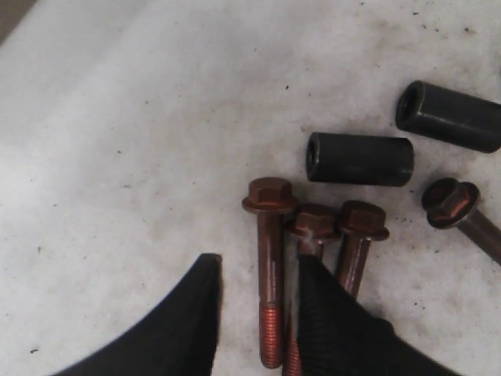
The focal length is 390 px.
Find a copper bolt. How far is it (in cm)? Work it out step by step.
Location: (361, 221)
Edges: (361, 281), (364, 202)
Span in the image = sqrt((364 - 361)^2 + (281 - 202)^2) = 79 px
Physical span ≈ 3.0 cm
Distance = focal length * physical span / span in the image = 390 * 3.0 / 79 = 14.8 cm
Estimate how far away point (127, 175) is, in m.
0.144
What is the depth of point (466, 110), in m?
0.129
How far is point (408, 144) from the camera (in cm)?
13.4
